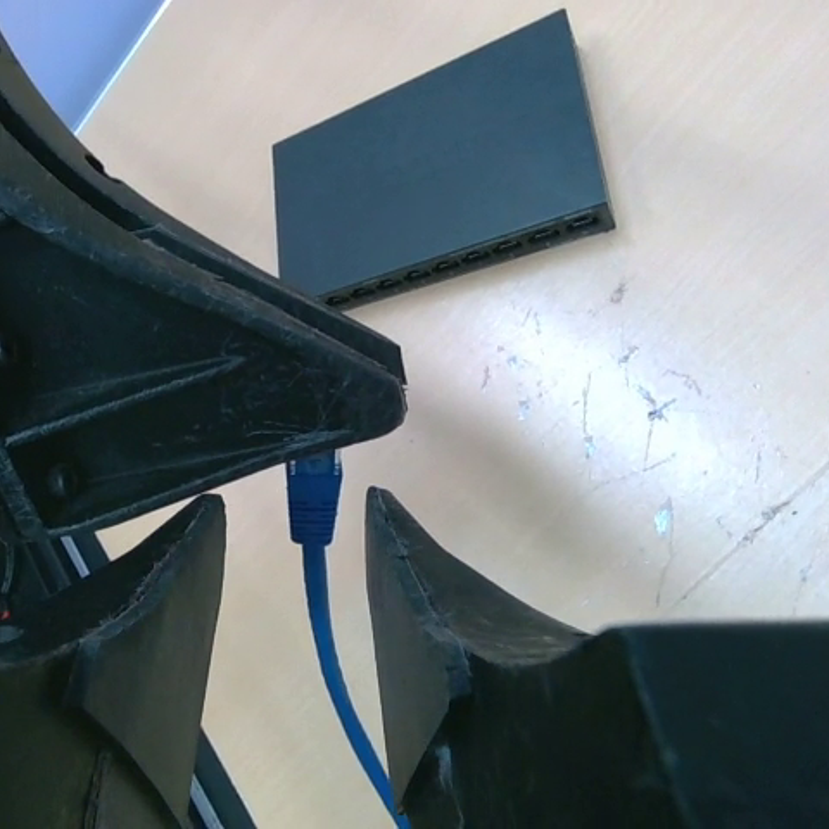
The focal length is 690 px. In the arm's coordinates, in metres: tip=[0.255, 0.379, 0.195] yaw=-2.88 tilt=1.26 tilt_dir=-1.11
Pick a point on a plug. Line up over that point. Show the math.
Plug: at (315, 496)
Going straight down, the gripper lands at: (300, 509)
Offset right in the image ≈ 0.004 m
Offset up in the image ≈ 0.003 m
Image right, in the arm's axes = (cos(yaw), sin(yaw)) = (cos(-2.88), sin(-2.88)) = (-0.966, -0.259)
Image up, in the arm's axes = (-sin(yaw), cos(yaw)) = (0.259, -0.966)
Move = offset right × image right + offset up × image up = 0.004 × (-0.966, -0.259) + 0.003 × (0.259, -0.966) = (-0.003, -0.004) m
Target = tip + move = (0.255, 0.379) + (-0.003, -0.004) = (0.252, 0.375) m
Length of the move = √((-0.003)² + (-0.004)²) = 0.005 m
Already lined up (within 0.02 m)? 0.005 < 0.02, so yes
